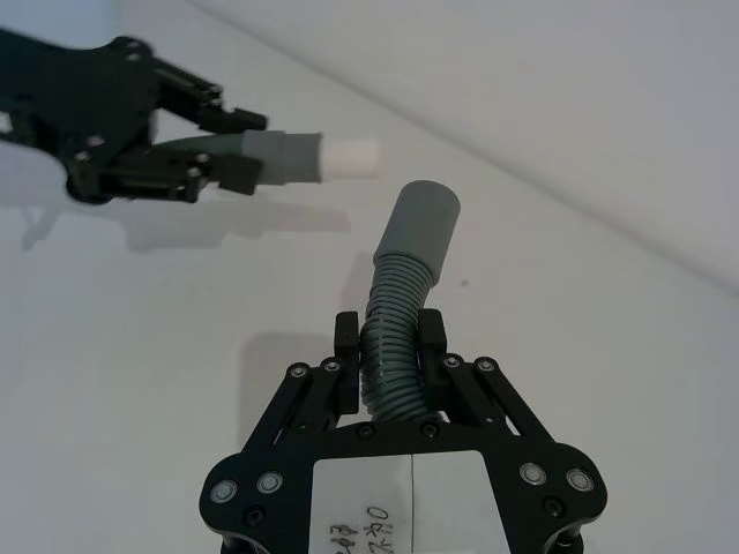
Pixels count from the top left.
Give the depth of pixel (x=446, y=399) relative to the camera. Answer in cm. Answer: Around 14.6 centimetres.
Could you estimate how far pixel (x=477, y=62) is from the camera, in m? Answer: Approximately 0.425 metres.
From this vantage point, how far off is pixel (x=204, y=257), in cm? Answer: 30.8 centimetres, roughly.
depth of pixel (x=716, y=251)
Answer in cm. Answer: It's 37.7 centimetres away.
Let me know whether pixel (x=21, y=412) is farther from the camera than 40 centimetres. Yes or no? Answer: No.
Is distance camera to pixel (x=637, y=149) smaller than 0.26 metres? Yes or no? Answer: No.
